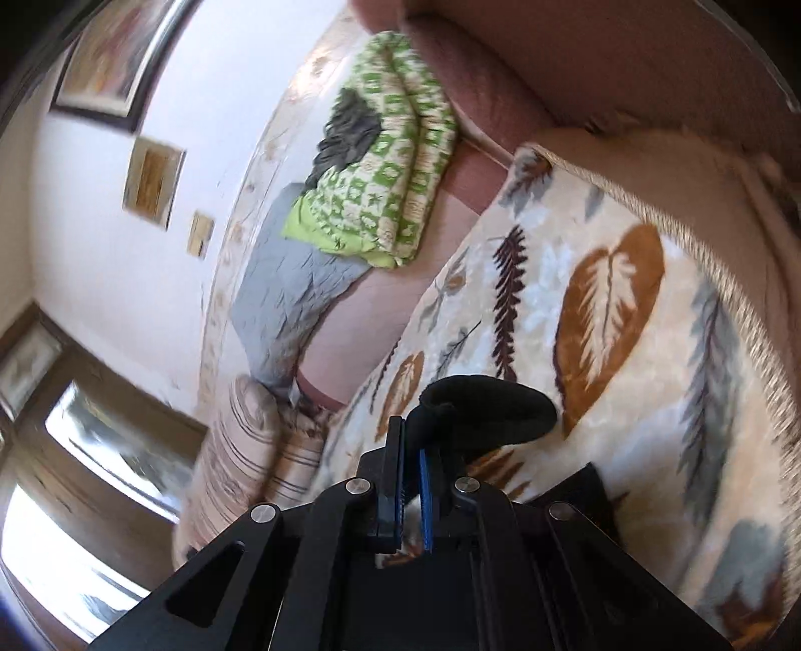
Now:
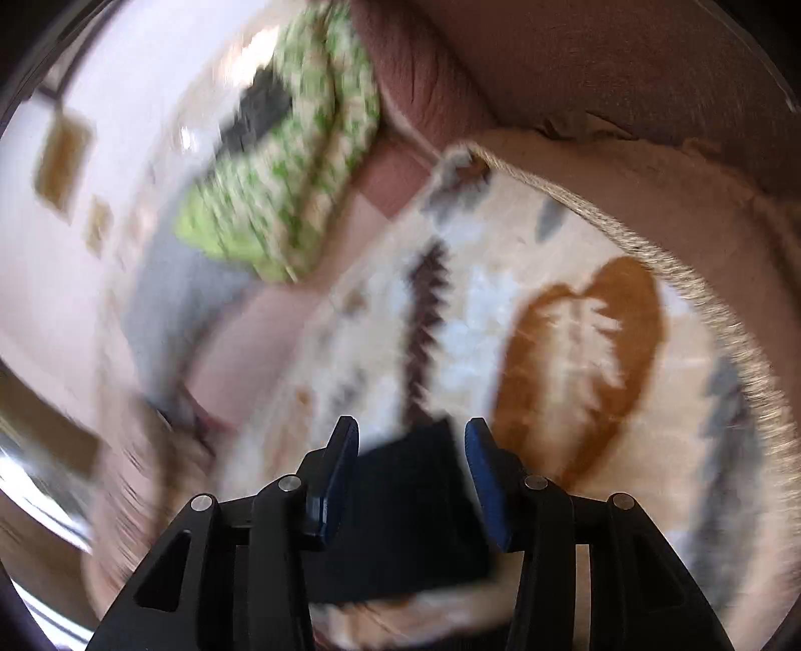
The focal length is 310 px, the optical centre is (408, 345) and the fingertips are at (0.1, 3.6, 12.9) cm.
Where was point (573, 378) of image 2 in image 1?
[607, 307]
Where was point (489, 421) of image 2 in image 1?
[555, 345]
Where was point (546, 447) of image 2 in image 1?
[591, 354]
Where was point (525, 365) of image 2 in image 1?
[578, 305]
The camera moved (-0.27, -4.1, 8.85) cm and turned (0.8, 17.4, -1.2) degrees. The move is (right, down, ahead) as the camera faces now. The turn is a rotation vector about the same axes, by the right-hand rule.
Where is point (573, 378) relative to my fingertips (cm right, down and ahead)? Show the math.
In image 1: (607, 307)
Lens distortion: too large to triangulate
Depth by eye ≈ 15.0 cm
Right of the camera ≈ 9.0 cm
Down from the camera ≈ 1.8 cm
Offset = (right, down, depth) − fingertips = (9.0, 1.8, 15.0) − (0.1, 3.6, 12.9) = (8.9, -1.8, 2.1) cm
Would closing now pinch that exact spot? no
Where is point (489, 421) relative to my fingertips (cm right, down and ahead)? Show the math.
In image 1: (555, 345)
Lens distortion: small
Without the rotation = (555, 345) rotated by (-0.8, -17.4, 1.2) degrees = (451, 351)
Parallax in y = 351 − 421 = -70 px
Pixels from centre = 351 − 345 = 6 px
Depth = (focal length × move down − pixels from centre × move ahead) / parallax = (310 × (-4.1) − 6 × 8.85) / (-70) = (-1271 − 53.1) / (-70) = -1324.1 / (-70) = 18.9 cm
Right of the camera ≈ 5.2 cm
Down from the camera ≈ 4.9 cm
Offset = (right, down, depth) − fingertips = (5.2, 4.9, 18.9) − (0.1, 3.6, 12.9) = (5.1, 1.3, 6.0) cm
Would closing now pinch that exact spot? no
